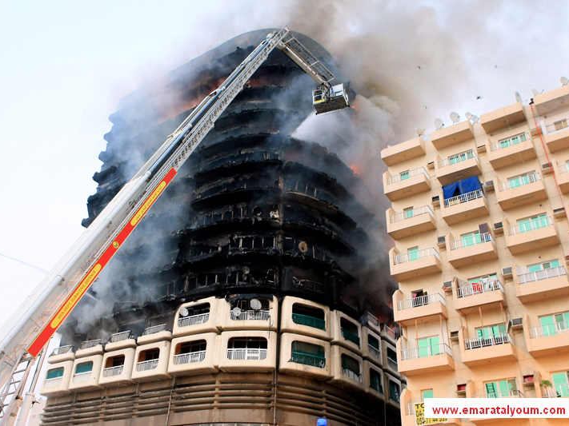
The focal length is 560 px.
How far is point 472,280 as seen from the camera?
38654 millimetres

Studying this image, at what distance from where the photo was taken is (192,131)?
145 feet

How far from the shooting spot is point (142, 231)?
2366 inches

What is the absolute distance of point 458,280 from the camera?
38.5 meters

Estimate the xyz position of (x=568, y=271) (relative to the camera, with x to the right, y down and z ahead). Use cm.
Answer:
(1785, 367, 3547)

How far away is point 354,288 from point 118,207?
2601cm

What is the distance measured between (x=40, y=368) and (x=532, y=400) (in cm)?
2668

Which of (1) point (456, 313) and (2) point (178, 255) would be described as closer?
(1) point (456, 313)

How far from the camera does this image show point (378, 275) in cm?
5910

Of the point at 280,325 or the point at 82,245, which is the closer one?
the point at 82,245

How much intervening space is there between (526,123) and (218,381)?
30724 millimetres

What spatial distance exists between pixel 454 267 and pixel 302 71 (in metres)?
34.6

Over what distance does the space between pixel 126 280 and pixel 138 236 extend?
6104 millimetres

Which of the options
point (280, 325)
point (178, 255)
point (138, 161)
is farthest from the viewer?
point (138, 161)

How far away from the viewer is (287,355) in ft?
139

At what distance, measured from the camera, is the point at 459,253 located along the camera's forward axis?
39.1 meters

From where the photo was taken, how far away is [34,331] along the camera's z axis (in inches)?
1096

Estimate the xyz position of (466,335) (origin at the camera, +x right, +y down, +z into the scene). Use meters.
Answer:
(11.85, 7.96, 36.54)

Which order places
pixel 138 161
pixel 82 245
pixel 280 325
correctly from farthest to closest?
1. pixel 138 161
2. pixel 280 325
3. pixel 82 245

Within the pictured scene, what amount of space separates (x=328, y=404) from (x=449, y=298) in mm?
12892

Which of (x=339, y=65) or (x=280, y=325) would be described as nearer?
(x=280, y=325)

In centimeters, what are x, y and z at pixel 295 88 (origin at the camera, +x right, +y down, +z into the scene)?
(128, -1437, 6429)

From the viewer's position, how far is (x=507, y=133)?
43.6m
